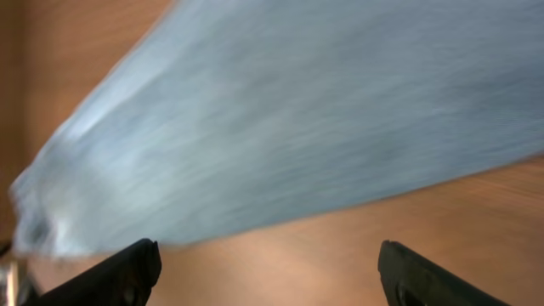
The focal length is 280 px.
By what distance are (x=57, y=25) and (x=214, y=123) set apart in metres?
0.44

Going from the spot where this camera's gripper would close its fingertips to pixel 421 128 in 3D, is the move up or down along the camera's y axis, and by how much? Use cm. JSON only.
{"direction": "up", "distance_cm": 4.6}

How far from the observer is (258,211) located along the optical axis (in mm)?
206

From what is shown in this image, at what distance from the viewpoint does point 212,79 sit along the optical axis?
0.23m

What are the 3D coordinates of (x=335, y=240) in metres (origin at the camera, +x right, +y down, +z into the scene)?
(0.040, 0.054, 0.169)

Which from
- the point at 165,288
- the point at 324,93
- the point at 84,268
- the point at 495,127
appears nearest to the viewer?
the point at 495,127

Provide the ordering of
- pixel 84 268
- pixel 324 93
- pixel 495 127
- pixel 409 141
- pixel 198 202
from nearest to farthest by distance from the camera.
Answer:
1. pixel 495 127
2. pixel 409 141
3. pixel 324 93
4. pixel 198 202
5. pixel 84 268

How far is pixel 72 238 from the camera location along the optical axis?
0.48 meters

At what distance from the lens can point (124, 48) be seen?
1.063 feet

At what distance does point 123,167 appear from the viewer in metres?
0.34

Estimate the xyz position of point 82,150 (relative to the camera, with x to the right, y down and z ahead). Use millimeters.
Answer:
(-292, -2, 426)

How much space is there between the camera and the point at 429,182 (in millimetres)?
135

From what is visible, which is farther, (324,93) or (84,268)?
(84,268)

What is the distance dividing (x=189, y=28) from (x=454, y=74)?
8.28 inches

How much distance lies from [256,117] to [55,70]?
48.6 cm

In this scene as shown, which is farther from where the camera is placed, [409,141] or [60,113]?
[60,113]

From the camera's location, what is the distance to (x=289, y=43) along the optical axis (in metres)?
0.18

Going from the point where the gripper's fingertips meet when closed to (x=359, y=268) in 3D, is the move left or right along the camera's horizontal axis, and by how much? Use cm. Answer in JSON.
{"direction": "right", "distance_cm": 5.3}

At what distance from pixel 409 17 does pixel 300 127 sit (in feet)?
0.28

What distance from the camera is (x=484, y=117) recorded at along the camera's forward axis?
121 mm

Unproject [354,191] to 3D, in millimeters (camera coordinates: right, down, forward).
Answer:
(49, 23, 160)

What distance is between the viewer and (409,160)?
0.14m

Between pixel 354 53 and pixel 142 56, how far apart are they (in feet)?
0.79

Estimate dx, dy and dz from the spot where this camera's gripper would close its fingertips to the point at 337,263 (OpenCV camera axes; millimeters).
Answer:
(42, 34, 74)

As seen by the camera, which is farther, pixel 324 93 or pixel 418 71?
pixel 324 93

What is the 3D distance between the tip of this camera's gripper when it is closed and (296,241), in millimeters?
97

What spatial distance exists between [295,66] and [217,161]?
10.2 centimetres
